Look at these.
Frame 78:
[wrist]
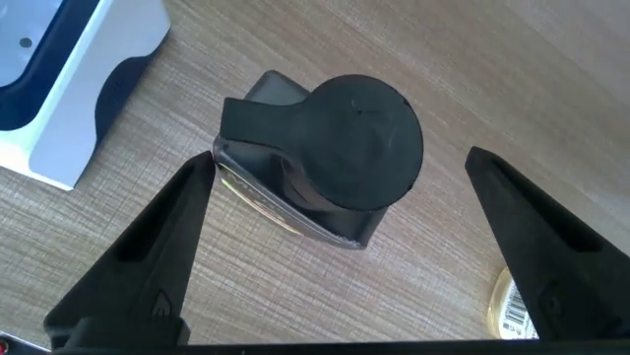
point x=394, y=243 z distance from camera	220mm
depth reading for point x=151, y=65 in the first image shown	184mm
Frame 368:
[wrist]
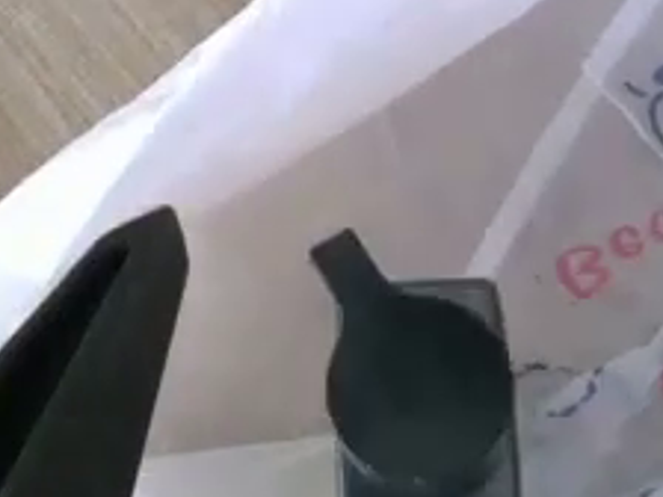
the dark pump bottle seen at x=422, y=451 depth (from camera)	158mm
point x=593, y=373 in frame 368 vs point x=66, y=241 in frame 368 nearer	Point x=66, y=241 in frame 368
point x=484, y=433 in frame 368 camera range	157mm
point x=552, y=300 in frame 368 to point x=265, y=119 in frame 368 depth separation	65mm
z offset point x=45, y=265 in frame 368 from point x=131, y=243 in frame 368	93mm
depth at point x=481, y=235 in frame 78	242mm
